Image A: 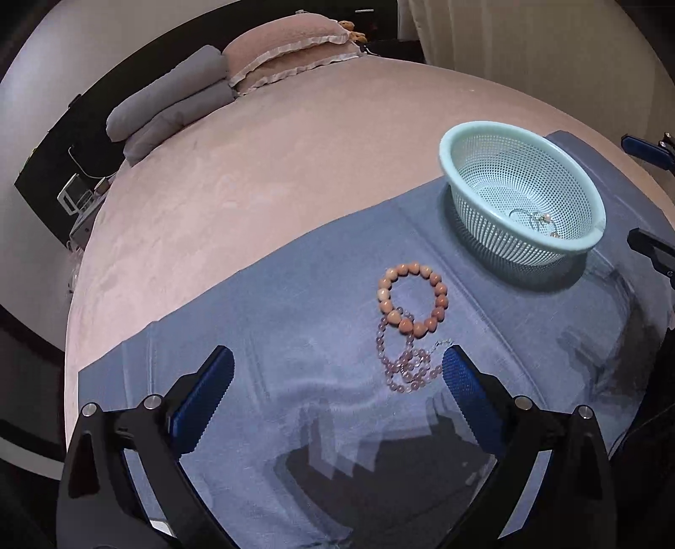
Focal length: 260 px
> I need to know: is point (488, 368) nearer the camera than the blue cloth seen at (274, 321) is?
Yes.
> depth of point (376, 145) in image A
About 39.7 cm.
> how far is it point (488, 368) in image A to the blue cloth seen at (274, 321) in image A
About 20.8 cm.
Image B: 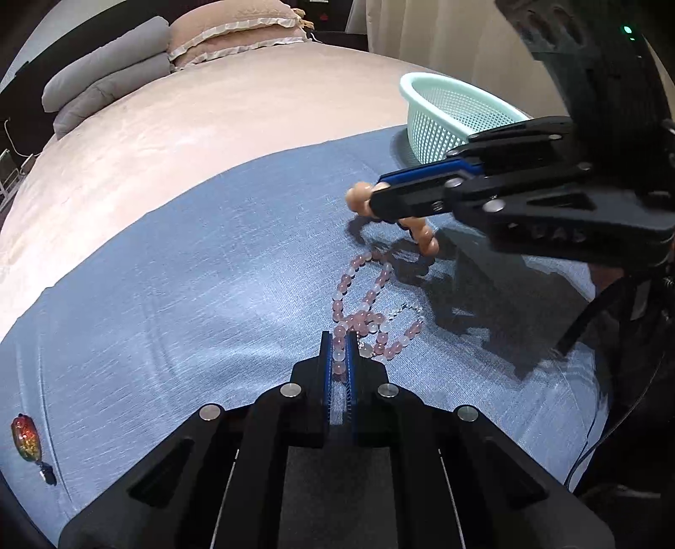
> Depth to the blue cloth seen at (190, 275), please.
About 15.1 cm.
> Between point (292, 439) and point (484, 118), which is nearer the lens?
Point (292, 439).
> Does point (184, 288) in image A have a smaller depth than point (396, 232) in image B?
No.
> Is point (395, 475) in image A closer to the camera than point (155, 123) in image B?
Yes.
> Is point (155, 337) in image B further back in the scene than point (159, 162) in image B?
No.
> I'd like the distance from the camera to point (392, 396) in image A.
About 19.4 cm.
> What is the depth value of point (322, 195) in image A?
About 34.6 cm.
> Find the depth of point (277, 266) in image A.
About 29.3 cm.
